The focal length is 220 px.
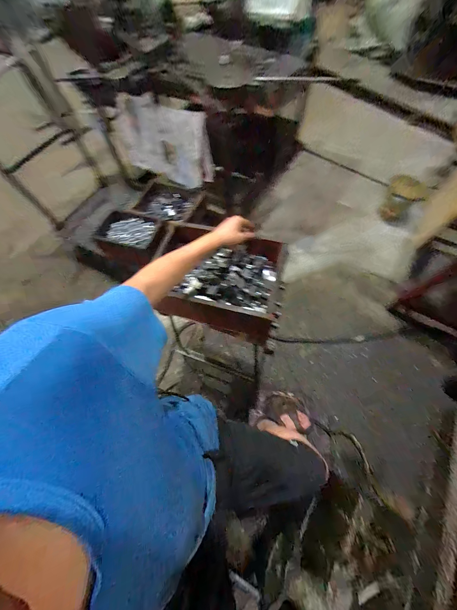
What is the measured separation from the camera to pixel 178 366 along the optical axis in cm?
129.2

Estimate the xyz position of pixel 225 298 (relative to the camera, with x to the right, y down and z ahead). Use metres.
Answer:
(-0.008, -0.016, 0.584)

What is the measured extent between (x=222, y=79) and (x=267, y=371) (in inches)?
62.57

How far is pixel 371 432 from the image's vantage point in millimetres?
1118

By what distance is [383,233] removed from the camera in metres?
1.723

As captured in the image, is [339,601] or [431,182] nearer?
[339,601]

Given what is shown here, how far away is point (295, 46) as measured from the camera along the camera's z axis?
151.0 cm

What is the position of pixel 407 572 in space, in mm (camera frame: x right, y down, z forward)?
(275, 411, 337)

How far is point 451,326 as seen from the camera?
1.202 meters

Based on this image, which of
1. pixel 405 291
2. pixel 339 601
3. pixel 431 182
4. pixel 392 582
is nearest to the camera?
pixel 392 582

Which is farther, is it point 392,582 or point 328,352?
point 328,352

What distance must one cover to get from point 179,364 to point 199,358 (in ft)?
1.083

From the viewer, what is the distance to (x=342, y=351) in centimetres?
129.9

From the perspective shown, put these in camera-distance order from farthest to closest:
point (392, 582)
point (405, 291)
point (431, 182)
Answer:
point (431, 182)
point (405, 291)
point (392, 582)

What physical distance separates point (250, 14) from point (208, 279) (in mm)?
1586

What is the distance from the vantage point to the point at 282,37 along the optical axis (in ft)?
4.614

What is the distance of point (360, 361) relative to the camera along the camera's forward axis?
1.270 meters

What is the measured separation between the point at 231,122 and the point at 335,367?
147.0 centimetres

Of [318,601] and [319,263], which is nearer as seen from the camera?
[318,601]

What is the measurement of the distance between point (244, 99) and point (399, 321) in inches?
57.62

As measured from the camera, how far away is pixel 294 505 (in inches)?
27.86

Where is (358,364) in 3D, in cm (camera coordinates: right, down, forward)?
(75.3, 34.1, 126.5)

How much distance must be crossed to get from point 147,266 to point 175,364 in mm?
990
